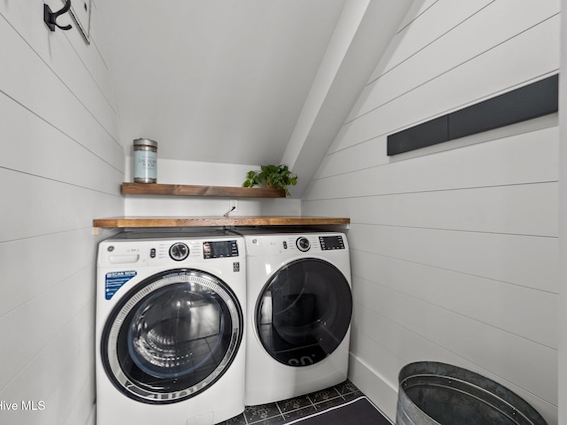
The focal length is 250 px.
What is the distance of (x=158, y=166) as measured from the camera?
188 cm

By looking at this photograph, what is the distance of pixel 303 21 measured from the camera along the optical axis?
135 cm

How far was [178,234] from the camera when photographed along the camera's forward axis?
57.3 inches

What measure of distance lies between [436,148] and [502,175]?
0.91ft

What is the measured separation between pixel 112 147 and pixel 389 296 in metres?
1.78

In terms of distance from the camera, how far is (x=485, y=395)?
872 mm

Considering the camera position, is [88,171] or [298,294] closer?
[88,171]

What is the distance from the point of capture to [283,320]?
1.37 m

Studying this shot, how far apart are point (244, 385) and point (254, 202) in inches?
53.8

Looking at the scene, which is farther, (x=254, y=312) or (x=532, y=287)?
(x=254, y=312)

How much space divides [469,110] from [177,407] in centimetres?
177

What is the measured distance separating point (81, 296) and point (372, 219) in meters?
1.44

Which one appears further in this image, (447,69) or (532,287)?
(447,69)

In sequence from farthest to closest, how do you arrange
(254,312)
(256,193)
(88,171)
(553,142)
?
(256,193), (254,312), (88,171), (553,142)

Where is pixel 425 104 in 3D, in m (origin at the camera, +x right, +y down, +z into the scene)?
(0.63, -0.49, 1.14)

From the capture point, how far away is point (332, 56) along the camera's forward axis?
4.69ft

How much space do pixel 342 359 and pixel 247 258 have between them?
88 centimetres

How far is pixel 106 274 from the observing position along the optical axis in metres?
1.05

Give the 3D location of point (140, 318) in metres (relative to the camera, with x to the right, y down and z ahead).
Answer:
(-0.66, 0.49, 1.11)

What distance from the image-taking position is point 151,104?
1.55 meters

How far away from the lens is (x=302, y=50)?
4.81 ft

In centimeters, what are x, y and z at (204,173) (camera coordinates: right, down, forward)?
(-66, -32, 203)

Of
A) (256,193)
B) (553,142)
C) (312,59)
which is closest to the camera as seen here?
(553,142)
